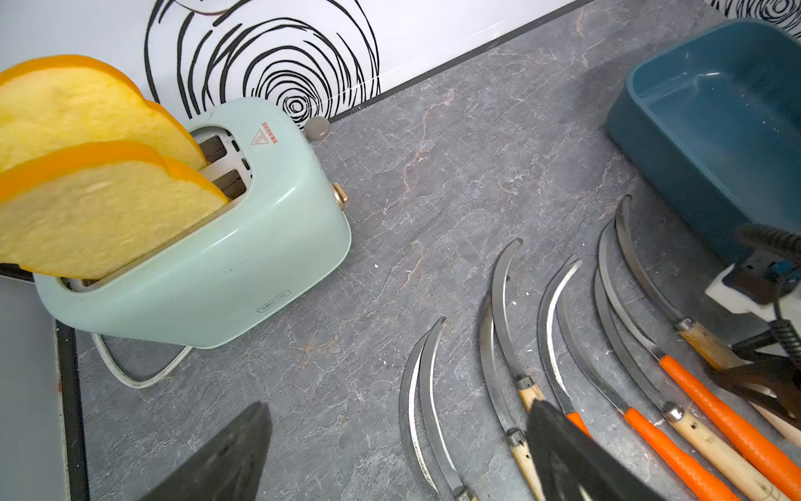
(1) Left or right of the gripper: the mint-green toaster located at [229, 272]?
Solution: left
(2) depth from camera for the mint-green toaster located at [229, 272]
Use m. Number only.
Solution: 0.231
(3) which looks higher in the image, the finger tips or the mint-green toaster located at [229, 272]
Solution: the mint-green toaster located at [229, 272]
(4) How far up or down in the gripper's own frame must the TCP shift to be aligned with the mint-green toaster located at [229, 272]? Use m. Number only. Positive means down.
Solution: 0.030
